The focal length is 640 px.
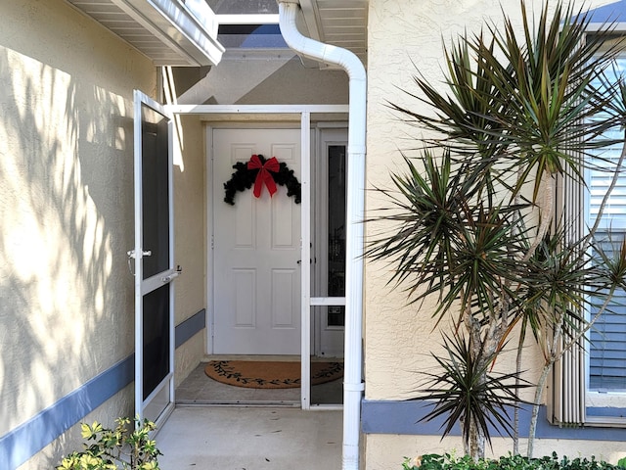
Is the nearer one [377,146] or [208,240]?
[377,146]

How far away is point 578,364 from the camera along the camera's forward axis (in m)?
3.05

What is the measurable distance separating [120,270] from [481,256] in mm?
2571

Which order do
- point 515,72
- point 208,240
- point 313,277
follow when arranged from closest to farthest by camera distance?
point 515,72
point 313,277
point 208,240

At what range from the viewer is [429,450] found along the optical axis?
3229 millimetres

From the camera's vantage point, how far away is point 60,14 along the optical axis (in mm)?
3354

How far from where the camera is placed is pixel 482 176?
8.82 ft

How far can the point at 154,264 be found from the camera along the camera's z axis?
14.3ft

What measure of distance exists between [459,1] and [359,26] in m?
1.11

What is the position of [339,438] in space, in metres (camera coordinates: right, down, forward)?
(0.18, 1.39, 4.42)

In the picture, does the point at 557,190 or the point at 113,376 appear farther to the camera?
the point at 113,376

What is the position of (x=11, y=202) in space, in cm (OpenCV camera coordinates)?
(-133, -14, 284)

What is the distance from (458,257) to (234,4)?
11.7ft

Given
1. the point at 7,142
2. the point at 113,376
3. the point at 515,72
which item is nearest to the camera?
the point at 515,72

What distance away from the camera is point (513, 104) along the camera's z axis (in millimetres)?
2311

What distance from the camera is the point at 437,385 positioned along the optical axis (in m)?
3.22

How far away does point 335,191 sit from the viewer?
5.45 m

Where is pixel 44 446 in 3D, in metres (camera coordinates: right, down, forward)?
(-1.26, 0.99, 3.03)

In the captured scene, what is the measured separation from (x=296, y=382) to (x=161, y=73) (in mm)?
2837

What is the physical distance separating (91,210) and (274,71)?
2.53 m

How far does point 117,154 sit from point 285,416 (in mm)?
2269

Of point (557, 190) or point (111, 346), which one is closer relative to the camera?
point (557, 190)

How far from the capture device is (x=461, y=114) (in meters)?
2.51
